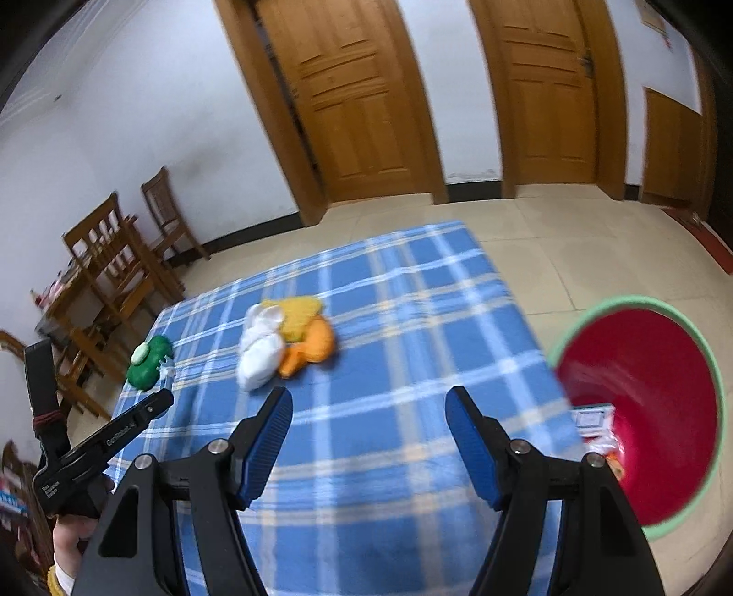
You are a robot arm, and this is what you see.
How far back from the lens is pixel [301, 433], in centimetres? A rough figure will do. 21 cm
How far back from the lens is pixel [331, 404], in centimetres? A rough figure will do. 22 cm
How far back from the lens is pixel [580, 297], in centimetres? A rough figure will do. 86 cm
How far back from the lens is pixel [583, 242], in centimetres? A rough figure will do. 104 cm
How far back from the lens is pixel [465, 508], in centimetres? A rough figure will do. 14 cm
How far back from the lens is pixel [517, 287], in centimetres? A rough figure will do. 99 cm
